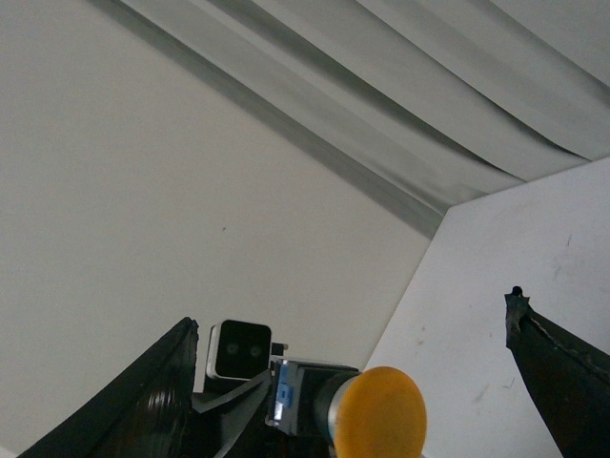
Query: Relative move from jaws to the yellow cap? Tell me briefly.
Result: Should be 14 mm to the right, 35 mm down and 7 mm back.
